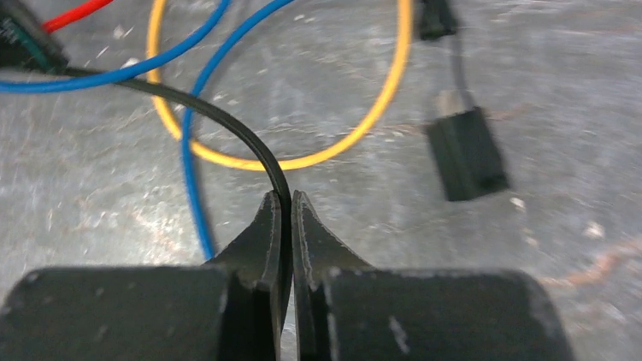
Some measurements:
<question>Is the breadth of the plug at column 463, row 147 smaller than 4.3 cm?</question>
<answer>Yep</answer>
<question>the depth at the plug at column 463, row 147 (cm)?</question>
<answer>Roughly 20.1 cm.</answer>
